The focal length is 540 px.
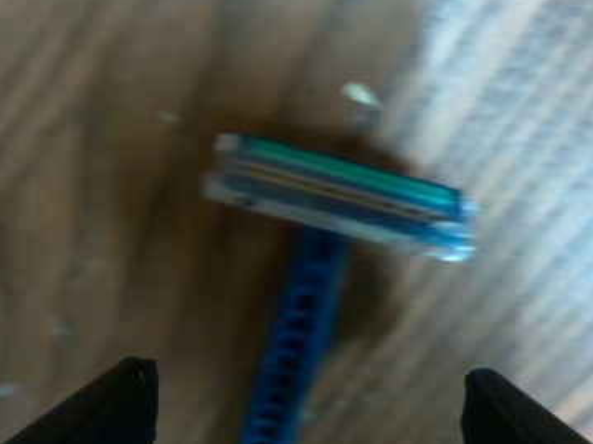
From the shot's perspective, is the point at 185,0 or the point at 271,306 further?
the point at 271,306

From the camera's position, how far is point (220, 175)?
0.091 meters

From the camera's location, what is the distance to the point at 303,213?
90mm

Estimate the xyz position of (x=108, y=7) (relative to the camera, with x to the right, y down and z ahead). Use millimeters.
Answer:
(-33, -38, 94)

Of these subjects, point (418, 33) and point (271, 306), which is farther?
point (271, 306)

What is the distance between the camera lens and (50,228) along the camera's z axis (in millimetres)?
110

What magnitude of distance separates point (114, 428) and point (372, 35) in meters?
0.076

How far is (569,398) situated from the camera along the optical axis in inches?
4.75

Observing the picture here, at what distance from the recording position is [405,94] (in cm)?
9.8

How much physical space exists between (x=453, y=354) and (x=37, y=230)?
9.1 cm

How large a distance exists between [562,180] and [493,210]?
0.56 inches

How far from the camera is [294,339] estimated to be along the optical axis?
0.365ft

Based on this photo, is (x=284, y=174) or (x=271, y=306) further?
(x=271, y=306)

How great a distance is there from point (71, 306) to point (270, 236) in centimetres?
4.6

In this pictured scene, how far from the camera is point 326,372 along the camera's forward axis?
0.120 metres

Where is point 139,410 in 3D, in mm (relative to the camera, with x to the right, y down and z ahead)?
(-26, 31, 91)

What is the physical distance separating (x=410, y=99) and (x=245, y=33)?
3.2cm

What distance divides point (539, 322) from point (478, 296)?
1.5cm

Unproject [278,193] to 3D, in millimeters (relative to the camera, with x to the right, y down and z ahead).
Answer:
(-3, -5, 89)

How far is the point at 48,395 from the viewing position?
0.125 m

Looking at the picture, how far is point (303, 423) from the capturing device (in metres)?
0.125
